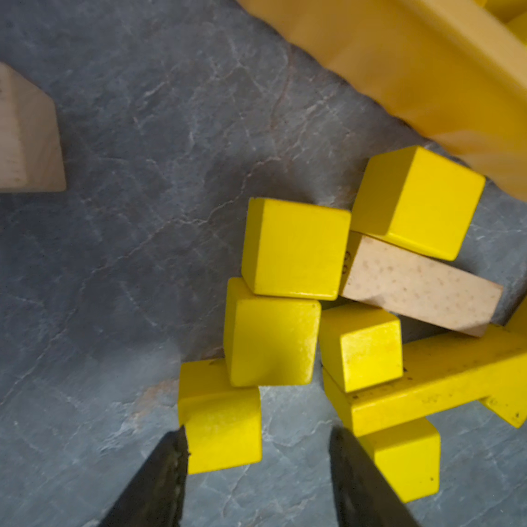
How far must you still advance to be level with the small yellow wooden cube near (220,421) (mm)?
15 millimetres

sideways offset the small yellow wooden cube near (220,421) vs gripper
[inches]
Left 0.4 inches

